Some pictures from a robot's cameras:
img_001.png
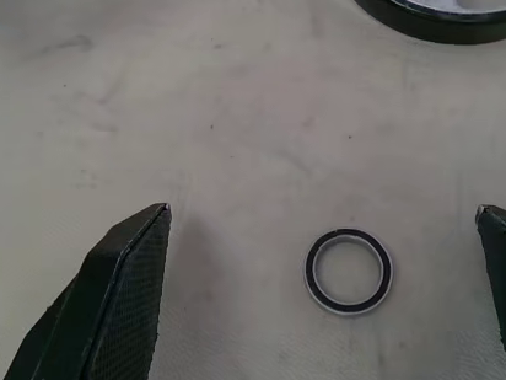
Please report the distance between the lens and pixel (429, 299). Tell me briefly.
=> 4.2 inches, roughly.
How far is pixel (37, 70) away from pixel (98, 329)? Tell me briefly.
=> The distance is about 4.2 inches.
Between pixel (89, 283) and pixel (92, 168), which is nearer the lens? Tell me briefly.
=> Pixel (89, 283) is closer.
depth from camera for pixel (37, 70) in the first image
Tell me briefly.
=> About 5.9 inches from the camera.
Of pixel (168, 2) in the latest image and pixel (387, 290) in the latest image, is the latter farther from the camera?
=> nope
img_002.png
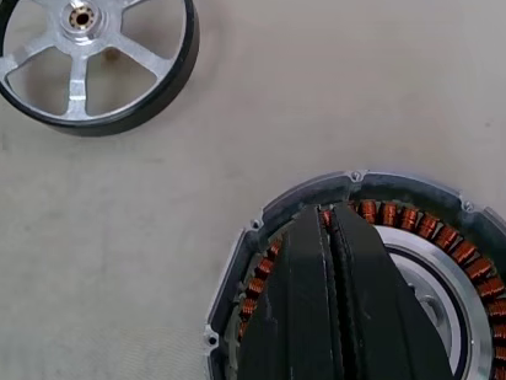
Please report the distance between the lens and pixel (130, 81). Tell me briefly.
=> Depth: 7.9 inches.
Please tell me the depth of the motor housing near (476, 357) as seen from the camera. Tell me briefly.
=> Roughly 4.9 inches from the viewpoint.
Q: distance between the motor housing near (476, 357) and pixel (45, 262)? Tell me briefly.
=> About 5.4 inches apart.
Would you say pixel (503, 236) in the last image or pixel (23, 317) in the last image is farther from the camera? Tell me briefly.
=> It's pixel (23, 317) in the last image.
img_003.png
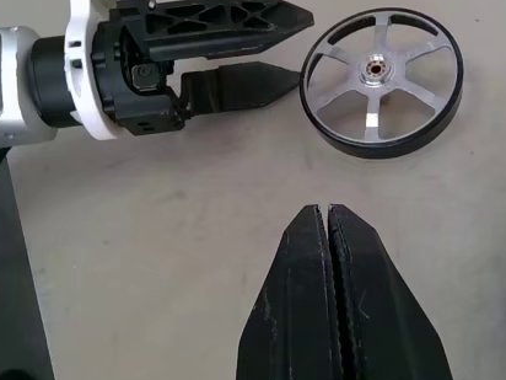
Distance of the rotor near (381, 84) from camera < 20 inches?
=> yep
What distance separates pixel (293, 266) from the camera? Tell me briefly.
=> 3.1 inches, roughly.
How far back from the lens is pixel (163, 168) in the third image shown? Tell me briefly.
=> 11.2 inches from the camera.
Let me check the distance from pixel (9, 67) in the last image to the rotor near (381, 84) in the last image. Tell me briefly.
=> ~7.0 inches
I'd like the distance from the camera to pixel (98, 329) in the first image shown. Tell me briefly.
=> Estimated at 2.7 inches.
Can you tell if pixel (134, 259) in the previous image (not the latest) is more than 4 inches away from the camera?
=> yep
